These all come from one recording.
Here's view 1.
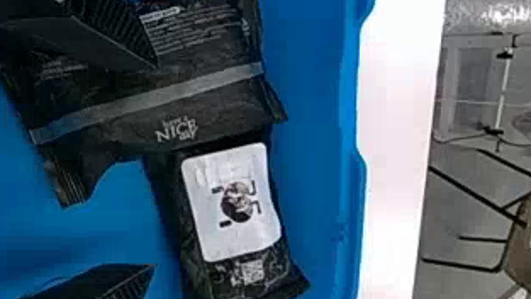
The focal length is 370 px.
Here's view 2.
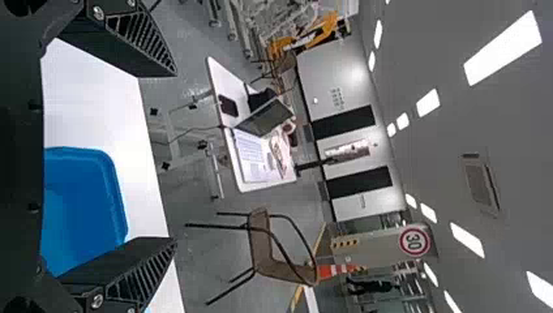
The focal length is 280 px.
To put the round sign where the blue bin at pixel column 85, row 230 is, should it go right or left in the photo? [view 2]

Left

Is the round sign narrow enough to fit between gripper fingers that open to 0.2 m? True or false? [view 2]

False

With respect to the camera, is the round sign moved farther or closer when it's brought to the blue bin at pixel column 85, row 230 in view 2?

Closer

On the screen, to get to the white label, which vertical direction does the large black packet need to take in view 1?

Down

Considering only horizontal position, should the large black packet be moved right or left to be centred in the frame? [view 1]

Right

